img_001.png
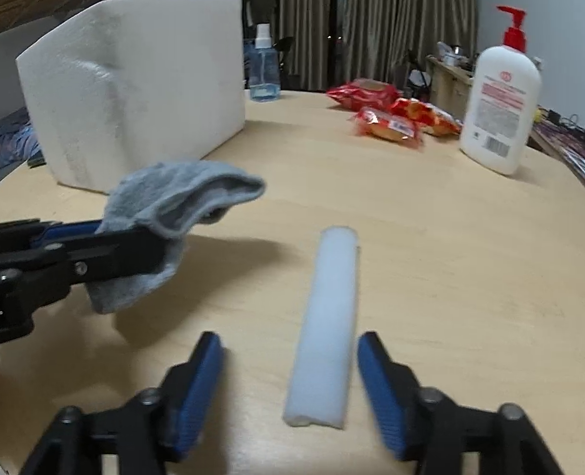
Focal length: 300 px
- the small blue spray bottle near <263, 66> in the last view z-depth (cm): 39.8
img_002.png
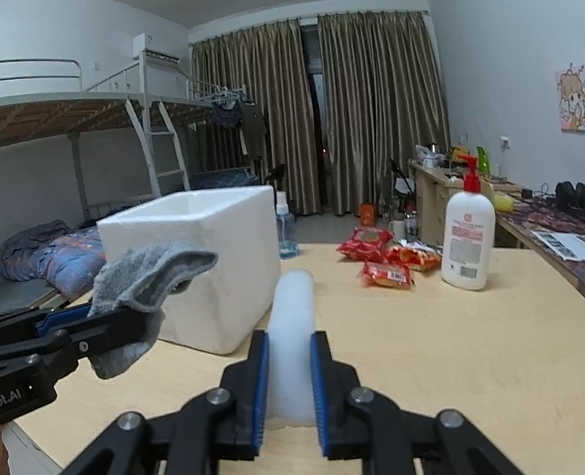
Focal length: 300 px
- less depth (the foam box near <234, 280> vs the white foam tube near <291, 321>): white foam tube
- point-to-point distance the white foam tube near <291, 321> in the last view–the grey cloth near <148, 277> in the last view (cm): 7.7
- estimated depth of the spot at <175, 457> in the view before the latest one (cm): 5.7
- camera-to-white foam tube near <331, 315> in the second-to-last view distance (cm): 12.7
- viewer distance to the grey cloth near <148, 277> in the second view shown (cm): 14.0
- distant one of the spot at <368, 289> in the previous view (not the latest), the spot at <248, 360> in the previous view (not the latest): spot at <368, 289> in the previous view (not the latest)
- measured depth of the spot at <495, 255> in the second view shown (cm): 49.6
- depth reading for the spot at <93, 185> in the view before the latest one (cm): 21.9
